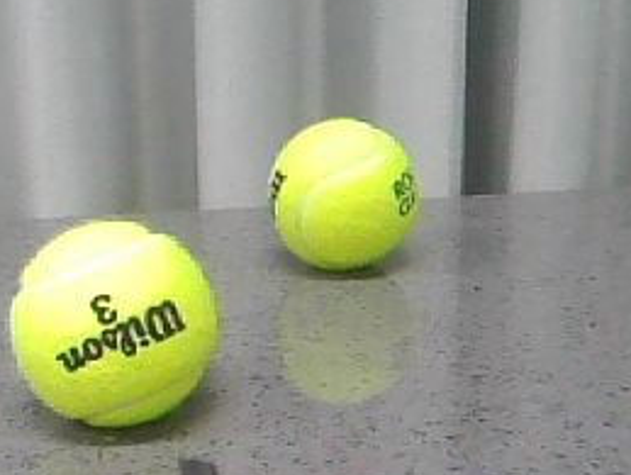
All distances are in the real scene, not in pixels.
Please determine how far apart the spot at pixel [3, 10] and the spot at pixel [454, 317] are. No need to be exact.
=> approx. 306 mm
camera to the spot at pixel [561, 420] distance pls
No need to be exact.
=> approx. 397 mm
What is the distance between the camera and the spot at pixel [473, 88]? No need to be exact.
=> approx. 696 mm
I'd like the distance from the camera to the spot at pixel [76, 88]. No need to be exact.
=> approx. 647 mm
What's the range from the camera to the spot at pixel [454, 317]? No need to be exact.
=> approx. 492 mm
